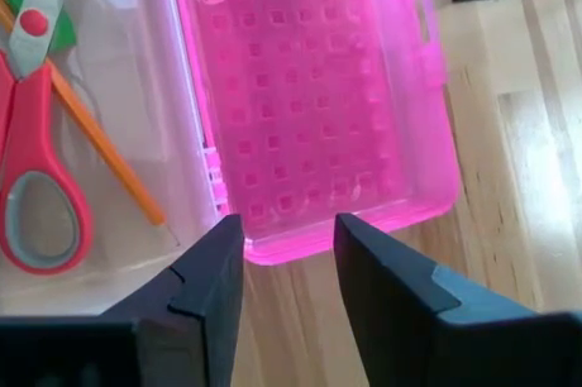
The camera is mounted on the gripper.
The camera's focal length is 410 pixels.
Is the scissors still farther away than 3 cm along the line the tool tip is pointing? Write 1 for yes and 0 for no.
1
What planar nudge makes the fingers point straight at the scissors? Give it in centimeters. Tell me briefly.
11.4 cm to the left and 1.0 cm up.
